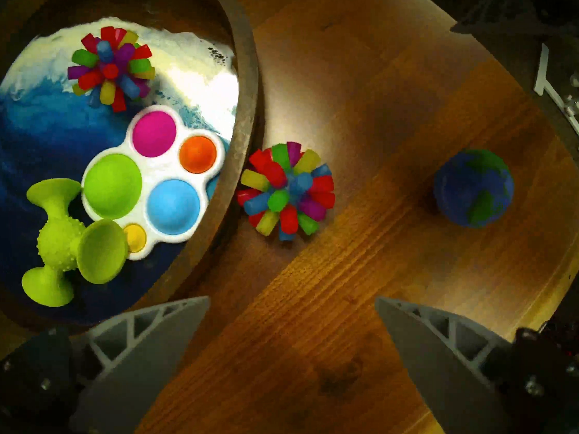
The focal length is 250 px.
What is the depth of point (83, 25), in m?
0.217
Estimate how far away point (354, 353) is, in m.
0.231
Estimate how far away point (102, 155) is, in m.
0.210
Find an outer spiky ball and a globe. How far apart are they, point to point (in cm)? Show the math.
Outer spiky ball: pixel (286, 189), depth ≈ 17.4 cm
Globe: pixel (474, 189), depth ≈ 17.4 cm
Difference in the image plane ≈ 14.0 cm
Depth difference = 17.4 - 17.4 = 0.0 cm
Total distance = √(difference in the image plane² + depth difference²) = √(14.0² + 0.0²) = 14.0 cm
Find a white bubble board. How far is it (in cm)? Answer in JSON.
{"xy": [153, 179], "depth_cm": 21.1}
